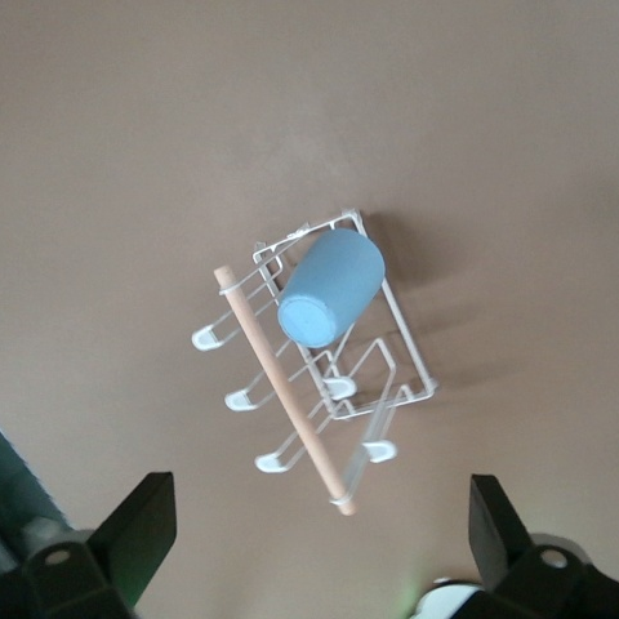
How far do the arm's fingertips sit from the rack @ (370, 373)? Tell me briefly. The rack @ (370, 373) is 17.1 inches away.
Given the gripper's current pointing direction, how far ahead of the fingertips is the light blue cup @ (337, 280)? Tell me briefly. 10.0 inches in the pointing direction.
In the wrist camera, up or down from the end effector centerline, how far is the light blue cup @ (337, 280)? Tell me briefly. Shift 2.7 inches up to line up.
